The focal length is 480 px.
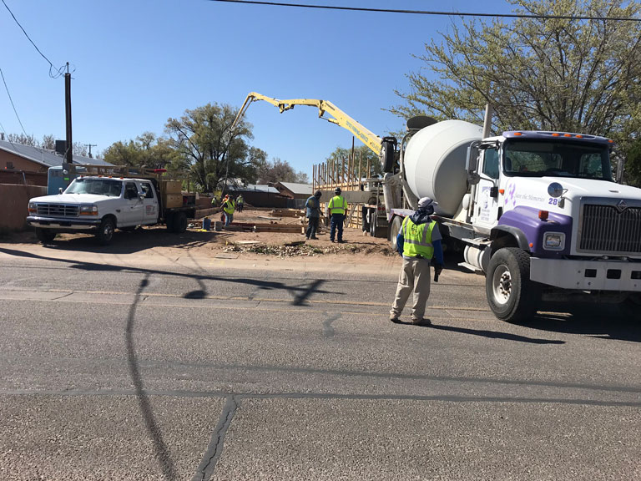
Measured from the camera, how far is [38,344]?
5297mm

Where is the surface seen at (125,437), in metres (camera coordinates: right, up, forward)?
(-1.38, -1.39, 3.38)

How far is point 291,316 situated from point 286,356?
71.7 inches

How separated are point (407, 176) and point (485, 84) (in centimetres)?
631

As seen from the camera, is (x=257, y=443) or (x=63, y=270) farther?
(x=63, y=270)

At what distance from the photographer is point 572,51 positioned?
16.4 m

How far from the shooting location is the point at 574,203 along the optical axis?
21.6 ft

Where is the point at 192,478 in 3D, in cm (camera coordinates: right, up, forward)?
(-79, -146, 295)

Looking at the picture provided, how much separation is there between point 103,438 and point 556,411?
3593mm

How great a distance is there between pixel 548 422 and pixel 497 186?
5.59 m

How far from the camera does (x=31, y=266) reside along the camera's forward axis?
10672mm

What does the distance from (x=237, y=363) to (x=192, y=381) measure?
0.59 metres

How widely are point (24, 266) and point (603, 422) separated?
36.7 feet

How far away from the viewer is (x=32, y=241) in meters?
15.0

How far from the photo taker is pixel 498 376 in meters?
4.83

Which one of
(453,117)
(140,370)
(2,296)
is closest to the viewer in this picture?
(140,370)

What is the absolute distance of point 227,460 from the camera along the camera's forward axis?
3.15 meters

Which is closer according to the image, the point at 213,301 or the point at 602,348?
the point at 602,348

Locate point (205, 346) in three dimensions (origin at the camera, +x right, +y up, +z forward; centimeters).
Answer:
(-130, -121, 543)

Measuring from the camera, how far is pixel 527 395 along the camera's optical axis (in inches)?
172

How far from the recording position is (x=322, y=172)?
121 ft

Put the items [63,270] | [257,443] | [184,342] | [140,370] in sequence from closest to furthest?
1. [257,443]
2. [140,370]
3. [184,342]
4. [63,270]

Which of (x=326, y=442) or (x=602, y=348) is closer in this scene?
(x=326, y=442)
